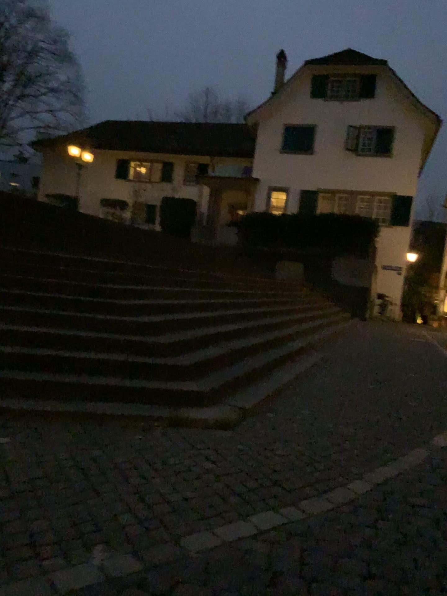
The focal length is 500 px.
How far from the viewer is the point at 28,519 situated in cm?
245

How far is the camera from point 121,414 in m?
3.99

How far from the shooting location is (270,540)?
2.53m

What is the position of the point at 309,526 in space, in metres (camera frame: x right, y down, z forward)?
(0.48, 1.29, 2.72)

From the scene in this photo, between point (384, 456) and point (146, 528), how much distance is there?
2.16 m

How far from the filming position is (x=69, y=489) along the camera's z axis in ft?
9.17

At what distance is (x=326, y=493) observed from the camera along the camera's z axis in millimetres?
3158

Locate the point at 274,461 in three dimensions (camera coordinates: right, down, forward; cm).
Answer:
(37, 121, 355)

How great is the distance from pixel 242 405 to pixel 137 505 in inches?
75.8

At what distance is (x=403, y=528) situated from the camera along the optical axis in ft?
9.06

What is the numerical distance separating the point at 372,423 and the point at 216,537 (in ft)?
8.46

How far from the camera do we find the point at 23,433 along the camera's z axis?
11.5 ft

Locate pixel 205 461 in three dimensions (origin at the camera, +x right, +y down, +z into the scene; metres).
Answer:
(-0.12, 1.15, 3.38)

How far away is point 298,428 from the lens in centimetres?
429

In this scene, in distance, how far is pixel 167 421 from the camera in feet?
13.1
